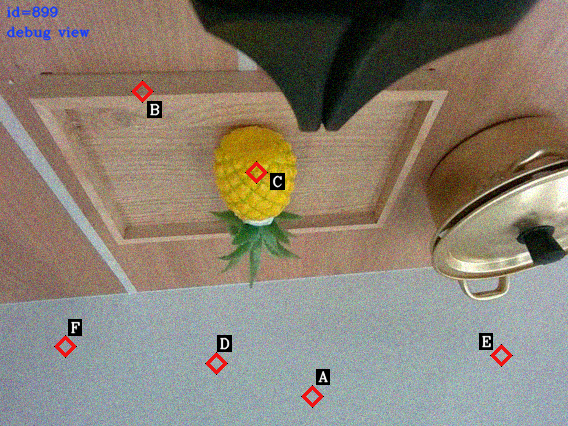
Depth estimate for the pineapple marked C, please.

It's roughly 8.8 inches from the lens.

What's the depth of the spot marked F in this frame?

16.2 inches, roughly.

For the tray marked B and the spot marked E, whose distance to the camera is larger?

I'd go with the spot marked E.

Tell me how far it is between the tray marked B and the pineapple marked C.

Roughly 3.3 inches in a straight line.

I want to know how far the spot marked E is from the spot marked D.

I get 13.7 inches.

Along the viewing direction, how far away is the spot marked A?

It's 15.1 inches away.

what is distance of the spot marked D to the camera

15.9 inches or so.

